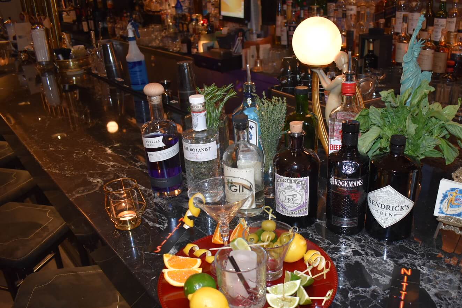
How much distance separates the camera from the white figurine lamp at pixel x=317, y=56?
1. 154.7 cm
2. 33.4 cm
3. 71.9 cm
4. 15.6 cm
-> 1.
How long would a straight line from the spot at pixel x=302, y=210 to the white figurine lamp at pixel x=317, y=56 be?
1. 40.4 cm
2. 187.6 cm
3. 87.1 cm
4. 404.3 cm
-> 1.
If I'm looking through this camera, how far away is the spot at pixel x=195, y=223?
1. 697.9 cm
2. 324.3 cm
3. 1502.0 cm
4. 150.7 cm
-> 4.
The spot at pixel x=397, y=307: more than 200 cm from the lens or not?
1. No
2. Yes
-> 1.
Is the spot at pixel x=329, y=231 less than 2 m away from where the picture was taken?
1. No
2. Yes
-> 2.
